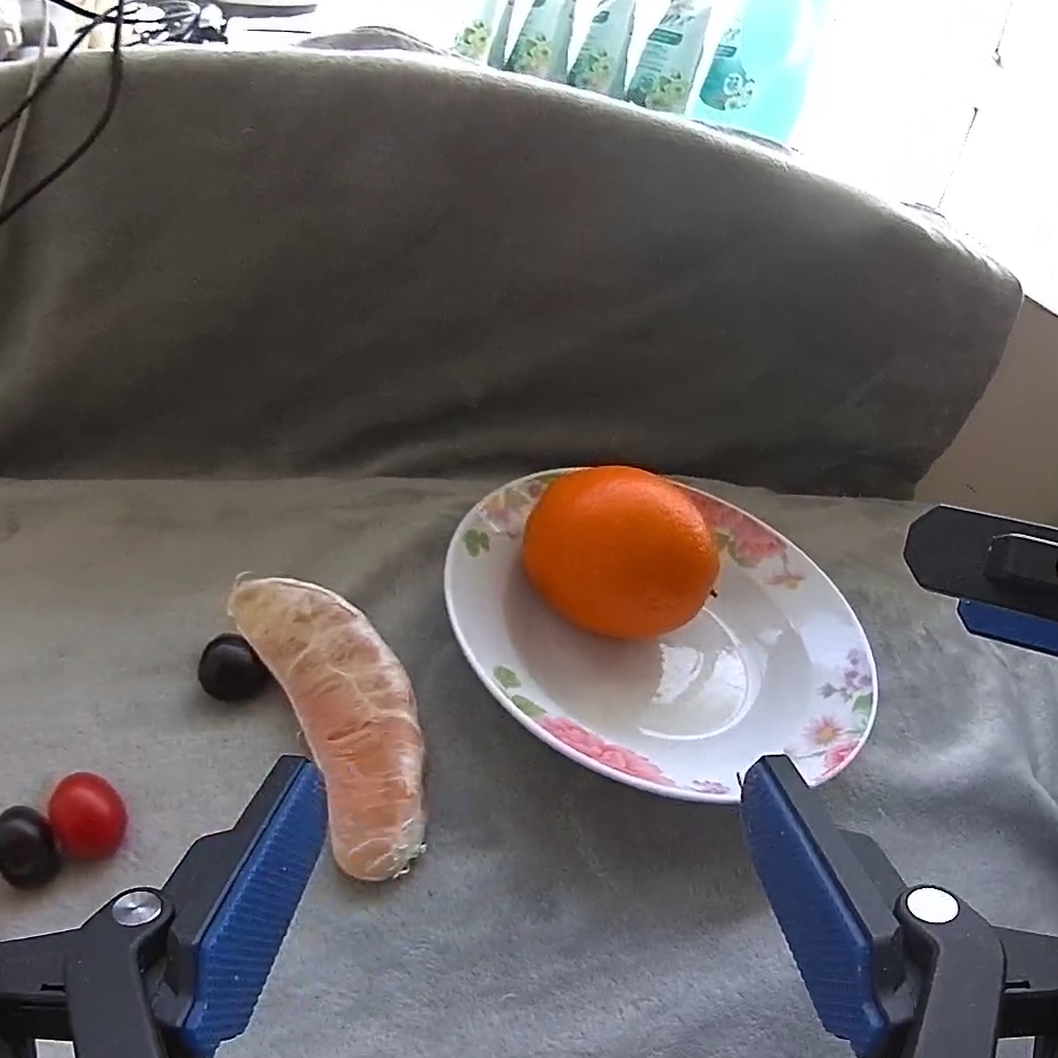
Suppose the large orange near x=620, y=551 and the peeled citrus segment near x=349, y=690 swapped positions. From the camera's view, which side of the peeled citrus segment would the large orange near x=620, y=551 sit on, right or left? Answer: Left
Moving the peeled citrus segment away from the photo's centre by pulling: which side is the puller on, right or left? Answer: Left
